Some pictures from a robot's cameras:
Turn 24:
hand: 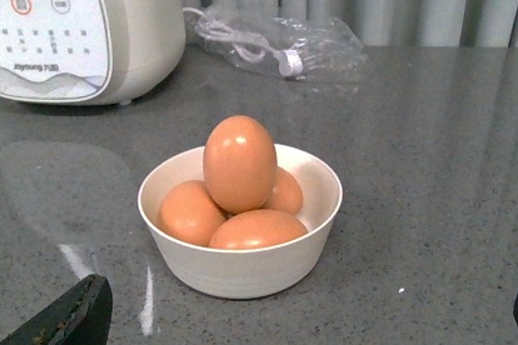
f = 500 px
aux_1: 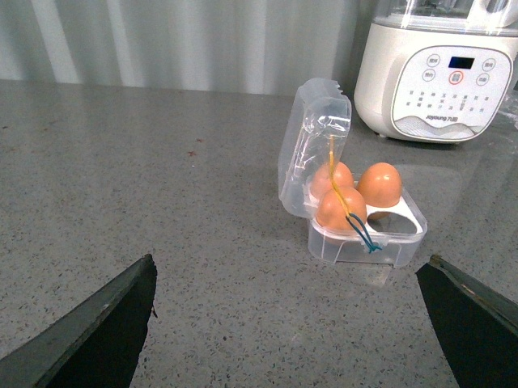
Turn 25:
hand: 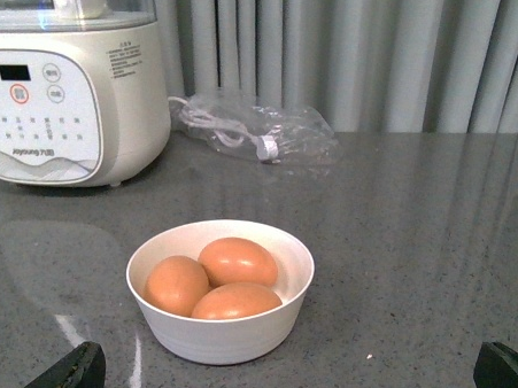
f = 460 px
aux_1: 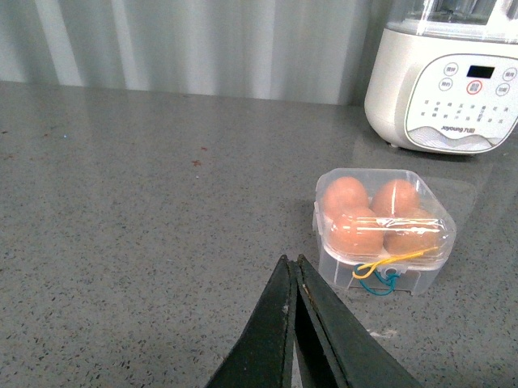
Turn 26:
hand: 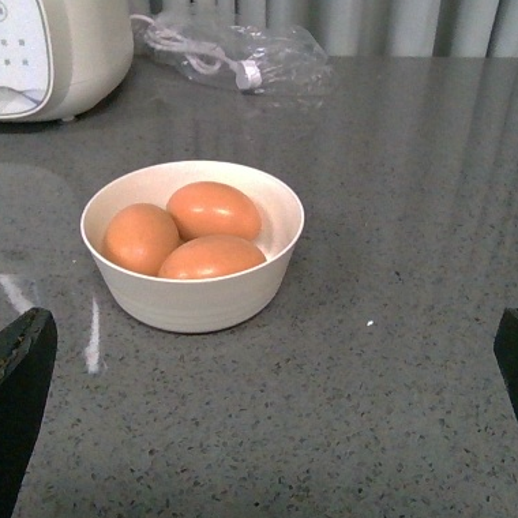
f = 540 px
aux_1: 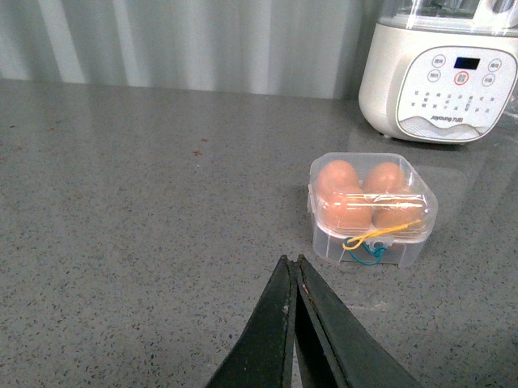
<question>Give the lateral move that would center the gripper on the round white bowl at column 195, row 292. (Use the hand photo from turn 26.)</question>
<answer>Estimate: 21 millimeters to the left.</answer>
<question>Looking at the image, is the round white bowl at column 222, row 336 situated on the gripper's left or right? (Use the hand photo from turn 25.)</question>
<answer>Confirmed: left.</answer>
